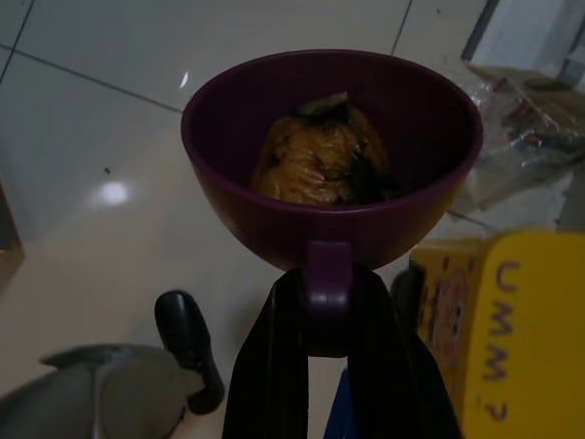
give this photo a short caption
a gripper holding up a bowl above a tiled floor
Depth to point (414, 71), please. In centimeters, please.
about 14.4cm
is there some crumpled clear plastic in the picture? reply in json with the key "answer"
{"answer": "yes"}
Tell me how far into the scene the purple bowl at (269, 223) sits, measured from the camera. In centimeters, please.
about 10.3cm
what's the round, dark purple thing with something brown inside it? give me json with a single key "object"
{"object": "bowl"}
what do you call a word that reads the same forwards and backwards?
it's called a palindrome, like "level".
